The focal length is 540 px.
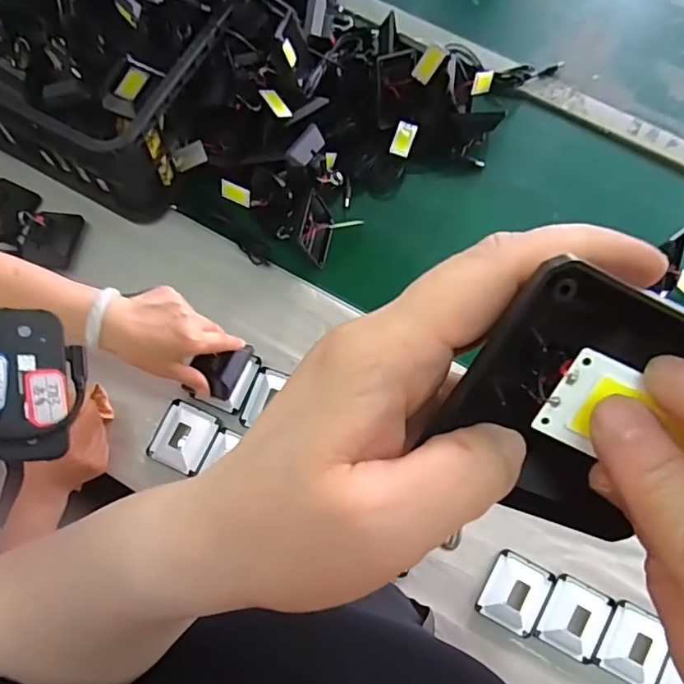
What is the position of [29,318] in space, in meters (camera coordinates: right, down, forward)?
(-0.215, -0.012, 0.366)

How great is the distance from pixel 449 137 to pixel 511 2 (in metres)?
0.289

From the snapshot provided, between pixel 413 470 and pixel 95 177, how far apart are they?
75.1 cm

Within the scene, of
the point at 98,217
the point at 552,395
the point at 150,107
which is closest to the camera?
the point at 552,395

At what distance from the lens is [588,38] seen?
0.896 meters

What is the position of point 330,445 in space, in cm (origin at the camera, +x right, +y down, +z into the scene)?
(-0.3, 2.4, 11.8)

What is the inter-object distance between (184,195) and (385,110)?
0.293m

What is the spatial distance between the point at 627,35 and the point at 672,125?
15.6cm

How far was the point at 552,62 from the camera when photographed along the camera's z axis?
88.3cm

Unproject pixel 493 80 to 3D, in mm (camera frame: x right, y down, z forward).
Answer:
(211, -354, 856)

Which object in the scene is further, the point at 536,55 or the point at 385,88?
the point at 536,55

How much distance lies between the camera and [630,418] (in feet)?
0.424

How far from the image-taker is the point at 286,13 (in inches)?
29.64

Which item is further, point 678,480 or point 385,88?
point 385,88

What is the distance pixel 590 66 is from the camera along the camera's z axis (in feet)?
2.898

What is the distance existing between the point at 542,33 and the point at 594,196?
10.40 inches

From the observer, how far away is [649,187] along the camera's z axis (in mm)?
808

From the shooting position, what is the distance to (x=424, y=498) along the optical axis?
0.112 metres

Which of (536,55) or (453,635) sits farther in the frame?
(536,55)

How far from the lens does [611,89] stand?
87.3cm

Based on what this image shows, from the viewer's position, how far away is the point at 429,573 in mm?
583

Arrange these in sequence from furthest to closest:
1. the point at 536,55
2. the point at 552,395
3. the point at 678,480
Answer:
the point at 536,55 → the point at 552,395 → the point at 678,480

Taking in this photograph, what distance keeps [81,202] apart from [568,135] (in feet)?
2.262
